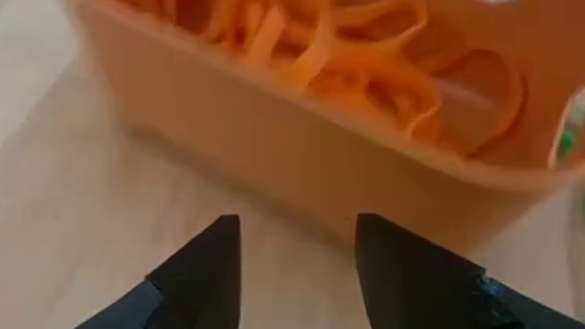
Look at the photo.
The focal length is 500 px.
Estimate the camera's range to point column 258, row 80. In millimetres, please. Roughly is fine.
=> 112 millimetres.
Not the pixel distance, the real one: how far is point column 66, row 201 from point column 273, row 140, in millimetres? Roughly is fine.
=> ~73 millimetres
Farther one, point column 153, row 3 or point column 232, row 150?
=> I'd go with point column 153, row 3.
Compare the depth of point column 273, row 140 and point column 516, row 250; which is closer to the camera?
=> It's point column 273, row 140.
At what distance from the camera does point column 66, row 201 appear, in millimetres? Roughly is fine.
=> Somewhere near 151 millimetres.
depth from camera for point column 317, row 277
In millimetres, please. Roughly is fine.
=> Looks like 146 millimetres.
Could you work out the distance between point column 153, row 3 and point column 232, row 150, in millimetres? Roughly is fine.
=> Approximately 65 millimetres.
